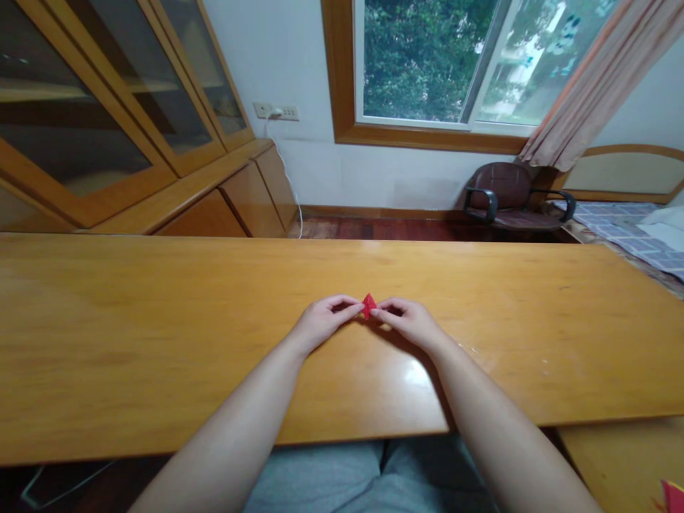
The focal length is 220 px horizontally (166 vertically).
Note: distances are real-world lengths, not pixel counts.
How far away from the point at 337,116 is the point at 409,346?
166.5 cm

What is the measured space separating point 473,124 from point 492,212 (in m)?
0.77

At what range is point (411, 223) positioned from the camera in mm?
1902

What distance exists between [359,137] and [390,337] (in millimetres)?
1634

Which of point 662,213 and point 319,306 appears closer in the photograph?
point 319,306

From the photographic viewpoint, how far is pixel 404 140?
4.757ft

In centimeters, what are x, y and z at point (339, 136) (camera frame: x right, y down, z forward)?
(-0.8, -104.6, 149.5)

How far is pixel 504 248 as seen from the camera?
1.845ft

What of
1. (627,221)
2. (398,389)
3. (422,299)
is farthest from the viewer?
(627,221)

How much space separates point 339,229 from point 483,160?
1.30 m

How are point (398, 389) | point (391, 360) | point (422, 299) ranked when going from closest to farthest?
1. point (398, 389)
2. point (391, 360)
3. point (422, 299)

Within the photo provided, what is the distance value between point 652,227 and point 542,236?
63.9 centimetres

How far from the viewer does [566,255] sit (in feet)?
1.71

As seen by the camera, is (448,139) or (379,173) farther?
(379,173)

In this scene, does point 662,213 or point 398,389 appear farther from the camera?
point 662,213

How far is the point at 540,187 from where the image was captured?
1353 millimetres

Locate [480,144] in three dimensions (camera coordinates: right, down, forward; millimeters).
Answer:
(954, -1039, 1373)

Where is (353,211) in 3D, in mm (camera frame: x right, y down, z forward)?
(110, -518, 1928)

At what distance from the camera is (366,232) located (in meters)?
1.83

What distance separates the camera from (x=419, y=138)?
4.640 ft

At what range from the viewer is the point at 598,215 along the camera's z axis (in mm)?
1176

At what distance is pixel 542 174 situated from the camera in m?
1.32

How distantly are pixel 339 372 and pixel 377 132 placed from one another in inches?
67.00
